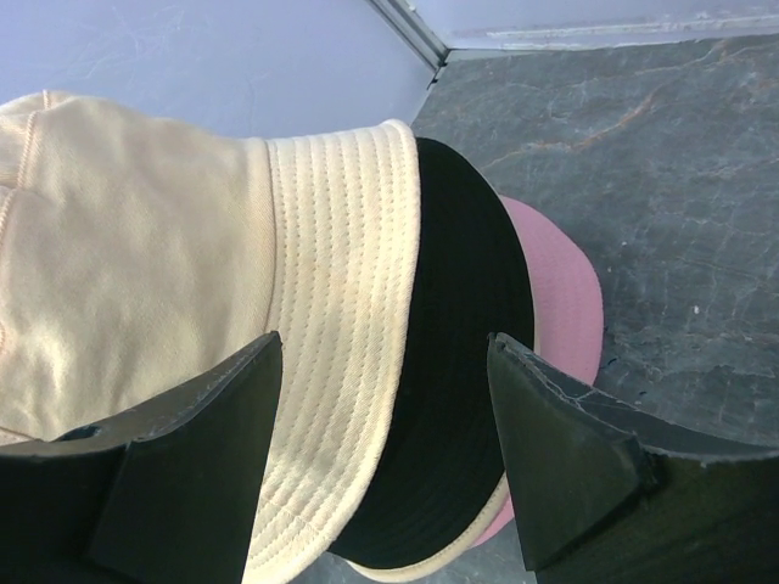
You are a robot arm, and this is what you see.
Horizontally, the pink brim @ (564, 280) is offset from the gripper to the right.
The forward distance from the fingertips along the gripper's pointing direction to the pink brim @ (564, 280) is 9 cm.
